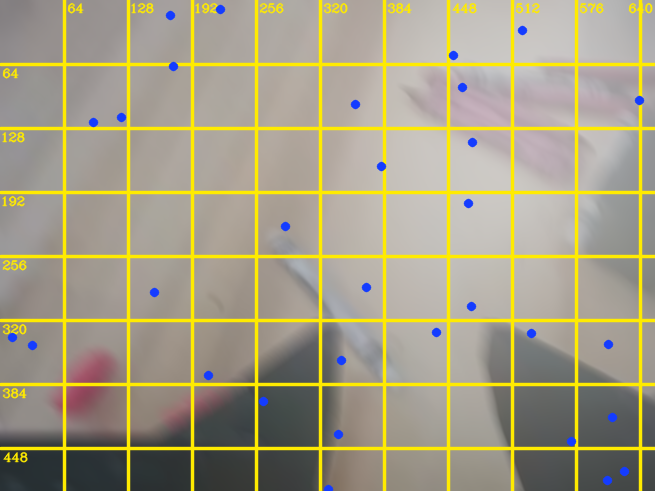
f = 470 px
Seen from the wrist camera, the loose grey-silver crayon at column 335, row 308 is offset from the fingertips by 0.03 metres to the left.
